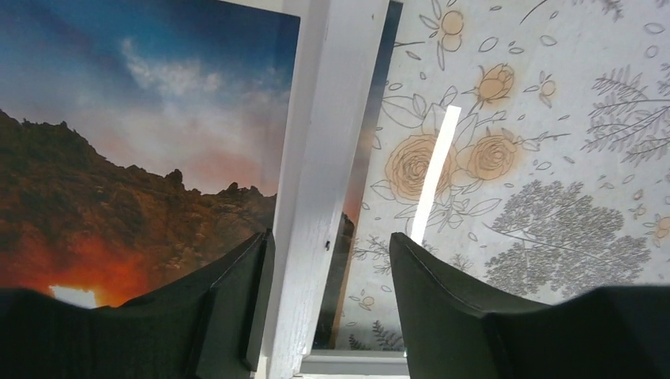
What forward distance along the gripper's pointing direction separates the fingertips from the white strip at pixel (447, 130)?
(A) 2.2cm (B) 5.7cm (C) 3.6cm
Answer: (B) 5.7cm
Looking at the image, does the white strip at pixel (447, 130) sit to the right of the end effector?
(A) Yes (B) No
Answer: (A) Yes
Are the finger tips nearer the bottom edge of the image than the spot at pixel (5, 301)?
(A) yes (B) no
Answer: (B) no
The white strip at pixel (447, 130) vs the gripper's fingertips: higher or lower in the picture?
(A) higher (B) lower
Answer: (A) higher
